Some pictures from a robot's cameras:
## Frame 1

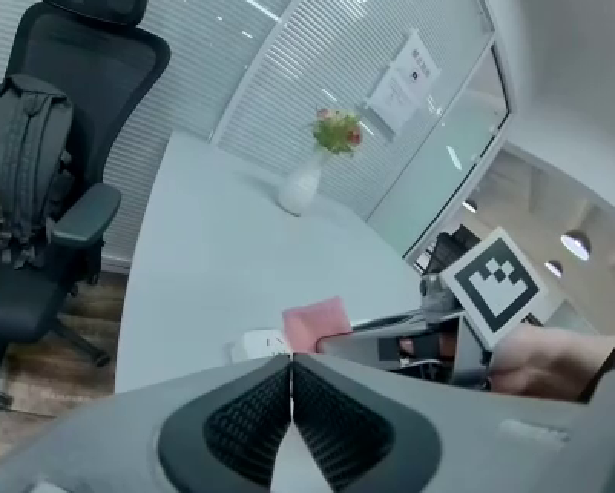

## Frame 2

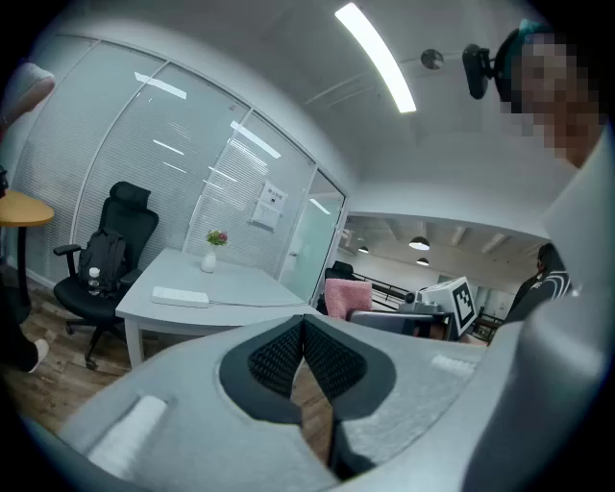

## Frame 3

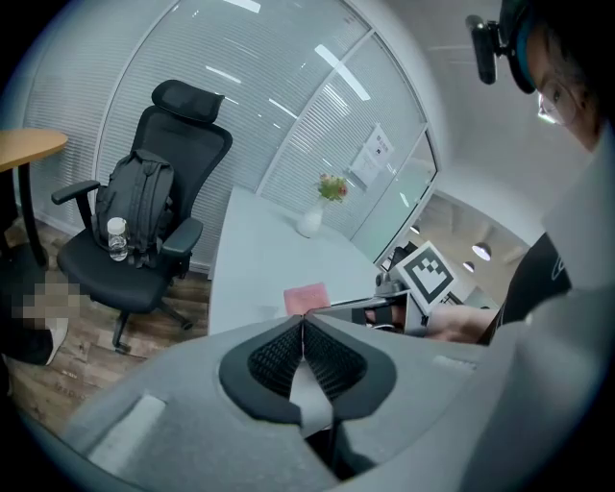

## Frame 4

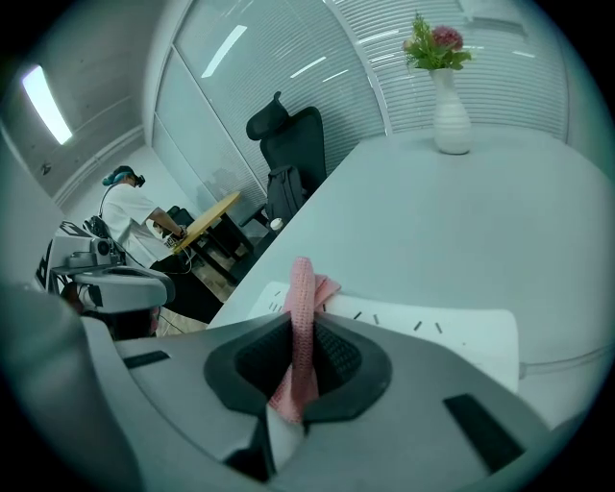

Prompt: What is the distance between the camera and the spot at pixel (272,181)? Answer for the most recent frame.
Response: 836 mm

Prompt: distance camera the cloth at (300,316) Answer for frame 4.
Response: 87 mm

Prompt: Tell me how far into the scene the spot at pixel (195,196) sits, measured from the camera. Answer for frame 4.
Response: 2286 mm

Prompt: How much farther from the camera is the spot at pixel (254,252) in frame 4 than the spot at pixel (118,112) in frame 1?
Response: 490 mm

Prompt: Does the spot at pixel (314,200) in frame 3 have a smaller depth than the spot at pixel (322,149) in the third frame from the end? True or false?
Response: True

